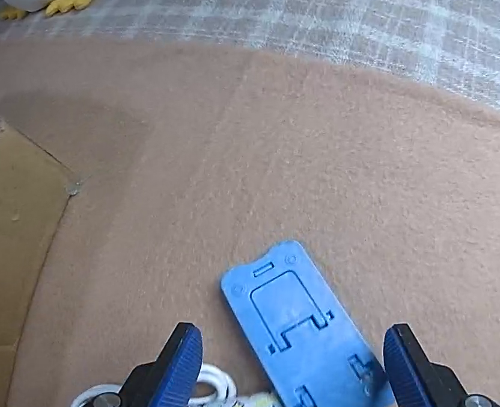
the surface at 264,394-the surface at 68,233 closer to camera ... The surface at 264,394.
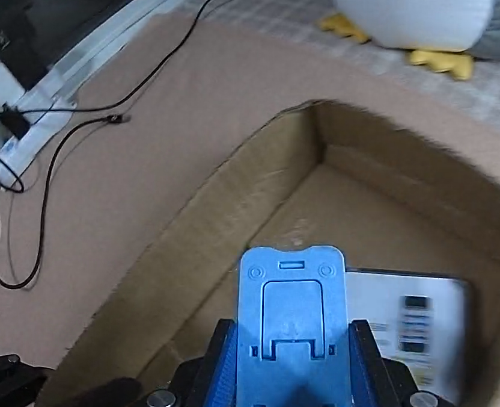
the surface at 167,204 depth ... 288 millimetres.
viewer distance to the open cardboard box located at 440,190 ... 189 millimetres.
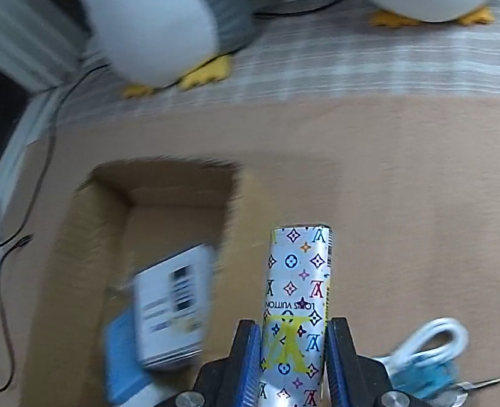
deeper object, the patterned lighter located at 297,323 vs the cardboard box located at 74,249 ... The cardboard box.
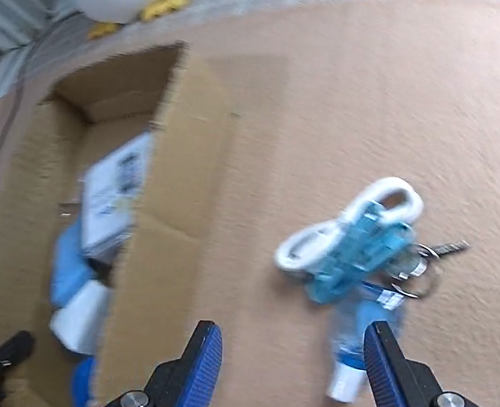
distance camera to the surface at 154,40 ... 340 millimetres.
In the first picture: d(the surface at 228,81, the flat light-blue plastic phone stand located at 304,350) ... 140 millimetres.
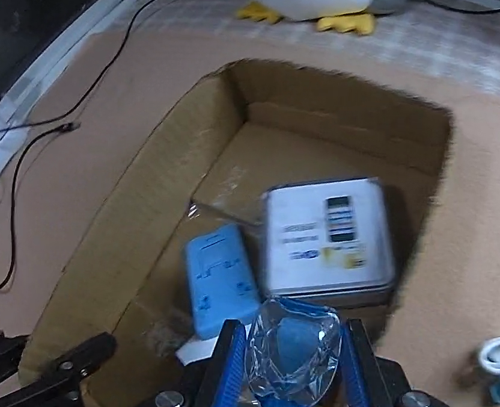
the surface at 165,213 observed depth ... 255 millimetres.
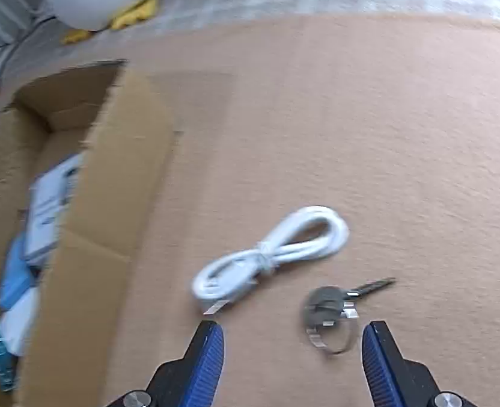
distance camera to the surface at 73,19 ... 360 millimetres.
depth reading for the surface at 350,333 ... 154 millimetres.
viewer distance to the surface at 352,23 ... 231 millimetres.
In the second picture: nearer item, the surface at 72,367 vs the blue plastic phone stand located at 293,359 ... The blue plastic phone stand located at 293,359.
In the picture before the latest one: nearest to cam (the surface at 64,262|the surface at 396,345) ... The surface at 396,345.
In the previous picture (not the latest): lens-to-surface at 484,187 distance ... 212 millimetres.
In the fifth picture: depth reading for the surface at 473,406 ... 152 millimetres.
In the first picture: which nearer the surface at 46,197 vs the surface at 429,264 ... The surface at 429,264.
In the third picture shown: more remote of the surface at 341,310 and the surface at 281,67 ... The surface at 281,67.
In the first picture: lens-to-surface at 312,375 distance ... 119 millimetres.
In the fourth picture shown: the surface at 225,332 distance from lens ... 195 millimetres.
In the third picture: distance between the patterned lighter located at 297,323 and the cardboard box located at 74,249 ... 239 millimetres.
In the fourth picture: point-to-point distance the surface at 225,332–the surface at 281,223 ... 68 millimetres.
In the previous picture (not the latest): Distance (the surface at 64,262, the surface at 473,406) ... 323 millimetres.
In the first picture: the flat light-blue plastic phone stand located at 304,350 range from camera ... 124 millimetres.
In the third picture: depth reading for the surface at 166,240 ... 290 millimetres.
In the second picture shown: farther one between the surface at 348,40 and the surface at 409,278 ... The surface at 348,40.
